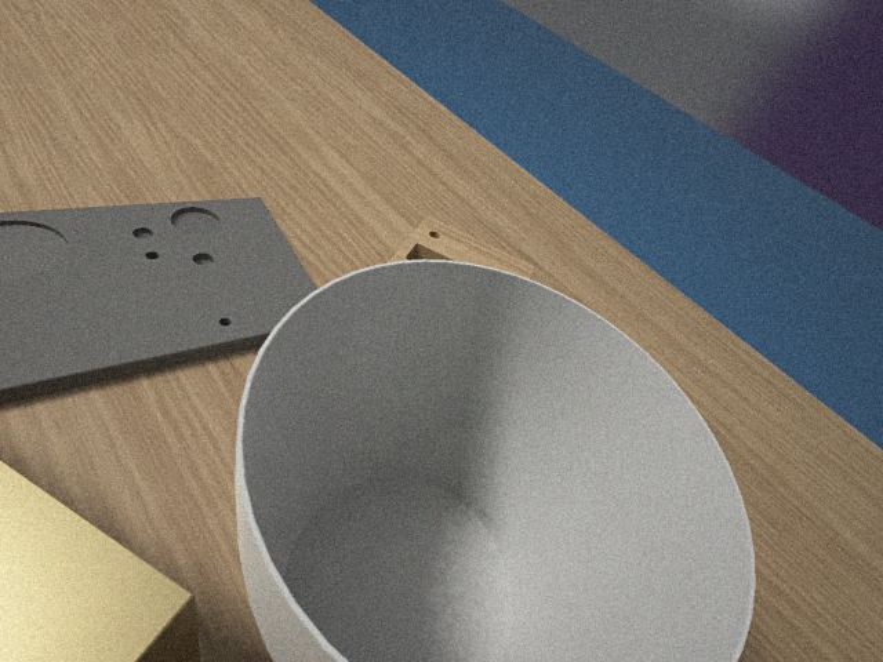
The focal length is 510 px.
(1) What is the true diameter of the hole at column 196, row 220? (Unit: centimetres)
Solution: 2.8 cm.
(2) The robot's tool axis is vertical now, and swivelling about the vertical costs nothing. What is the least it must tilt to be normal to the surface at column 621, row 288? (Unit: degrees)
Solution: 0 degrees.
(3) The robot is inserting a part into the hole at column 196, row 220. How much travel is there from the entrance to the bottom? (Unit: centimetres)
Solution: 0.4 cm.
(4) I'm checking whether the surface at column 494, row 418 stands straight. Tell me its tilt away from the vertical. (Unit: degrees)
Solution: 10 degrees.
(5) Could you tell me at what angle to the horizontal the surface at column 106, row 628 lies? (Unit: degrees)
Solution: 0 degrees.
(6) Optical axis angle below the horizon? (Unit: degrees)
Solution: 42 degrees.
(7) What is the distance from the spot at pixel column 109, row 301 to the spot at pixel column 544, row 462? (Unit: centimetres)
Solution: 22.1 cm.
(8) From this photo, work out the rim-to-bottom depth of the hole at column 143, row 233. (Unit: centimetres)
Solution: 0.4 cm.
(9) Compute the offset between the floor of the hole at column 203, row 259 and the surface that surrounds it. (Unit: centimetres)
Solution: 0.5 cm.
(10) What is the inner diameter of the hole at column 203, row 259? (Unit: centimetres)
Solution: 1.1 cm.
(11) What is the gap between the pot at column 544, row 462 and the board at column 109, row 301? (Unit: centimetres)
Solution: 8.6 cm.
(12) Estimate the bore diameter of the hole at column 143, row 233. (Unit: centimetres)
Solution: 1.0 cm.
